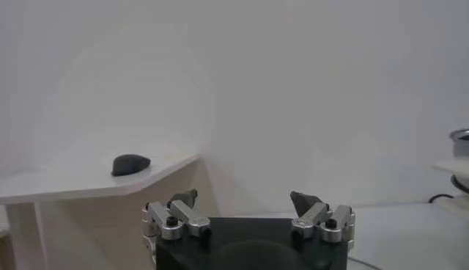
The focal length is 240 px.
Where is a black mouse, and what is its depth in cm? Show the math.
Location: (129, 163)
Endpoints: (113, 165), (149, 165)
Apparent size = 149 - 113 = 36 px
Real size: about 7.8 cm
Distance = focal length * real size / apparent size = 240 * 7.8 / 36 = 52.0 cm
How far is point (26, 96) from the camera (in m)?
0.793
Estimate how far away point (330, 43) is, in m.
0.633
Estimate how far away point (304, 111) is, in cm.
66.7
